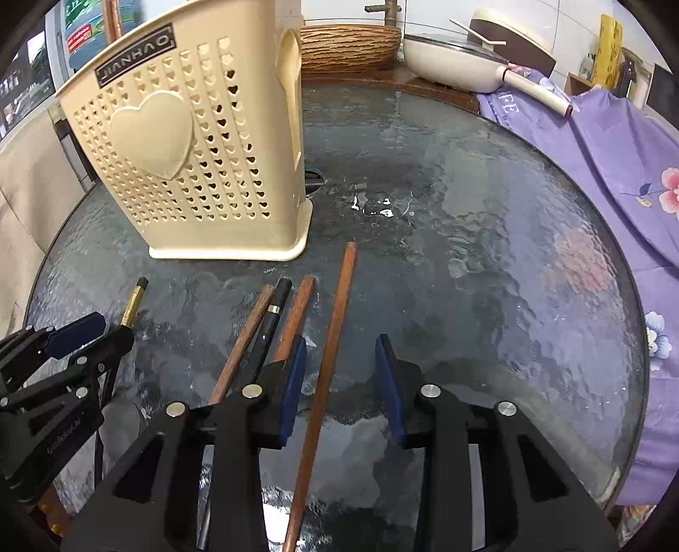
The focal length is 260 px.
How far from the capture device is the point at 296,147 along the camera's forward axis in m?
0.14

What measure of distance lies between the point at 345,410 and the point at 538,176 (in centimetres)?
35.2

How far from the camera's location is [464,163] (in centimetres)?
25.0

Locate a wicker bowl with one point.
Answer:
[348, 43]

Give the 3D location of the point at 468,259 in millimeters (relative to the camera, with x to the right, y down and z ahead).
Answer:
(91, -10, 169)

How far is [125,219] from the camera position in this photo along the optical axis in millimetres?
209

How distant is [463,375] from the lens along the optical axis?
0.403 ft

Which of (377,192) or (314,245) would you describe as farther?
(377,192)

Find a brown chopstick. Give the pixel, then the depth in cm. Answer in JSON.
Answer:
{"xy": [339, 292], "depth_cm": 15.4}

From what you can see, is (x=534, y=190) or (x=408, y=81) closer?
(x=534, y=190)

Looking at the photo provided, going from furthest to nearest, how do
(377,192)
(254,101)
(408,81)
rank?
(408,81) → (377,192) → (254,101)

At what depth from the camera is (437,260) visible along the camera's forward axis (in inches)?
6.65

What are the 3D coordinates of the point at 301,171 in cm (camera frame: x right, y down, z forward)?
(-2.4, -6.4, 15.4)

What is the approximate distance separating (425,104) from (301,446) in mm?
510

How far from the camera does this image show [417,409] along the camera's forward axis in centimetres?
6.7

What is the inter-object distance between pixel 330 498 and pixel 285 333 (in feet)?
0.29

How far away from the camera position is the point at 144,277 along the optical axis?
15.7cm

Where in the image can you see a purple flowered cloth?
(615, 148)

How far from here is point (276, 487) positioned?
9.1 centimetres

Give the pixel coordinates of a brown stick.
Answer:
(113,16)

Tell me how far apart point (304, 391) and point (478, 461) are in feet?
0.34

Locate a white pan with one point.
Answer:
[449, 55]
